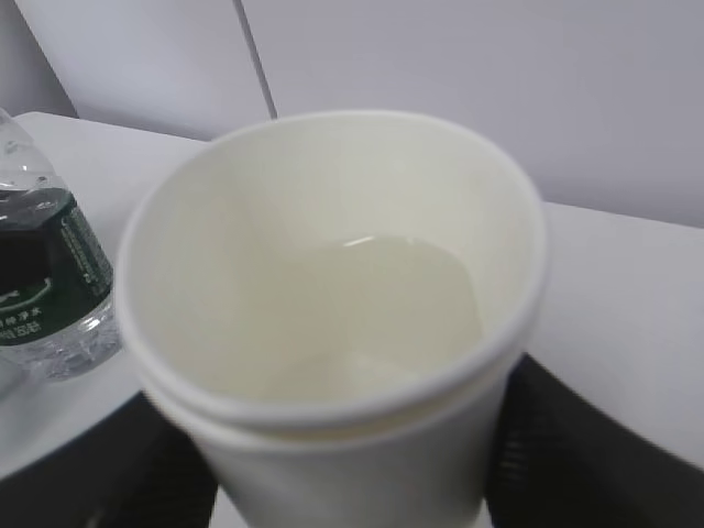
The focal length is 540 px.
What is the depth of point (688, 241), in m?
0.256
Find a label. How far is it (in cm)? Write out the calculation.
Position in the image: (55, 266)
Endpoints: (56, 189), (56, 331)
Size in pixels = 331 − 189 = 142 px
Actual size ≈ 6.8 cm
Distance = focal length × actual size / size in pixels = 540 × 6.8 / 142 = 25.9 cm
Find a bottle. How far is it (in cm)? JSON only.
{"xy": [57, 323], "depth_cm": 26.3}
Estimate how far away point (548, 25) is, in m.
0.261
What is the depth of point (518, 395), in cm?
8.8
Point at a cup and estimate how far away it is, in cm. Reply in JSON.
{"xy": [341, 451], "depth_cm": 6.8}
